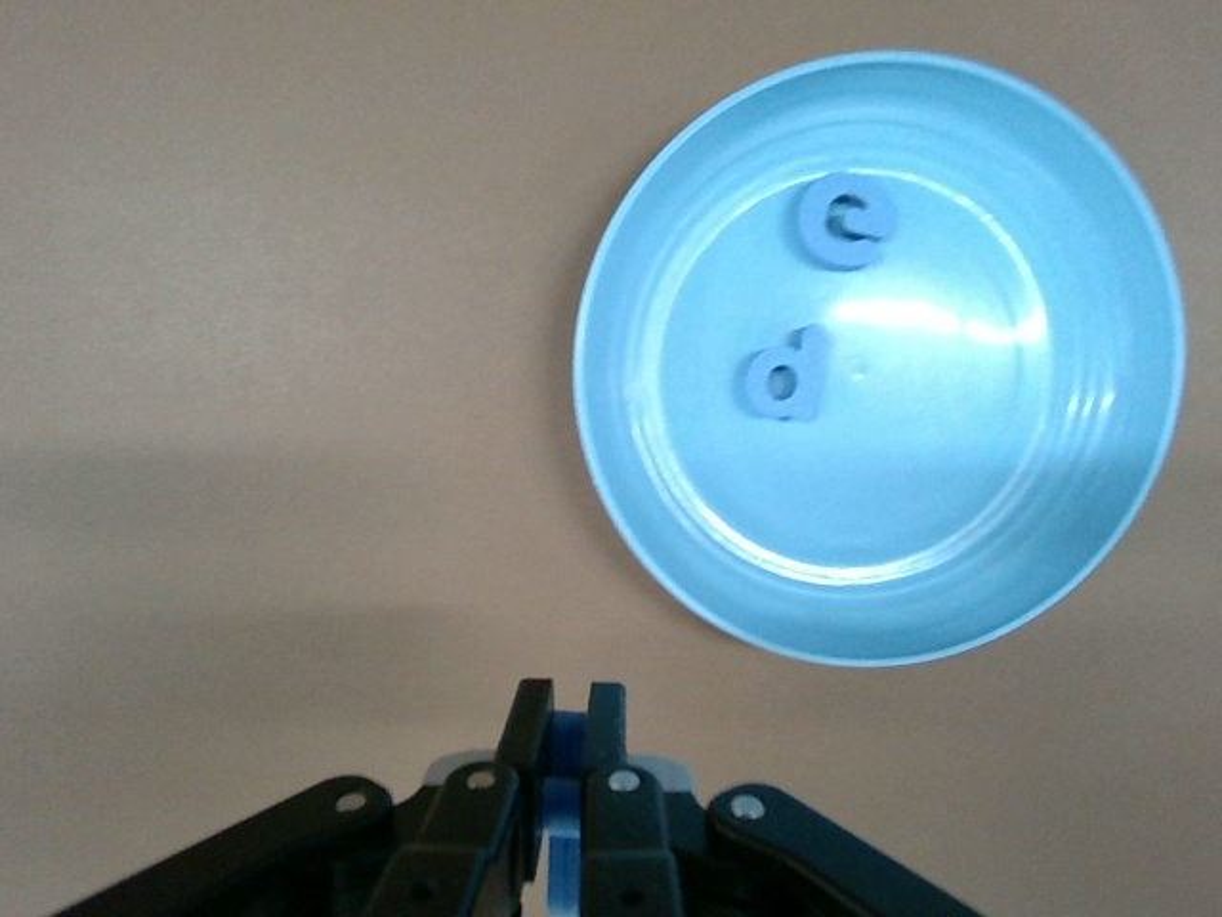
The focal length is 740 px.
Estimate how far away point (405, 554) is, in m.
0.273
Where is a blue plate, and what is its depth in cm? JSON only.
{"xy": [881, 367], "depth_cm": 26.2}
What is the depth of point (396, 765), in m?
0.282
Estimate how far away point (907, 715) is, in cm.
28.0
